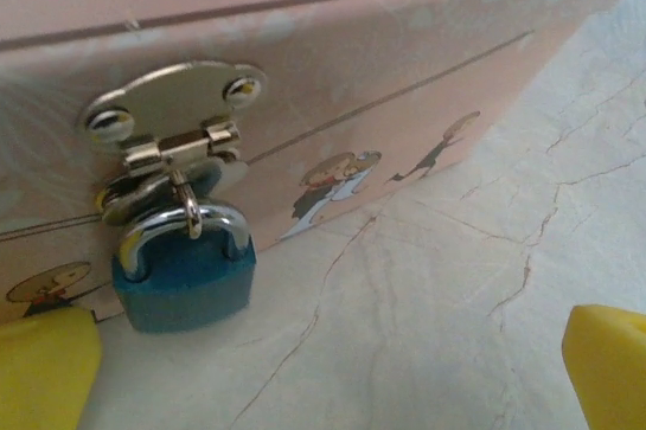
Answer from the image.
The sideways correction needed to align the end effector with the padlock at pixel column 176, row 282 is 1 inch left.
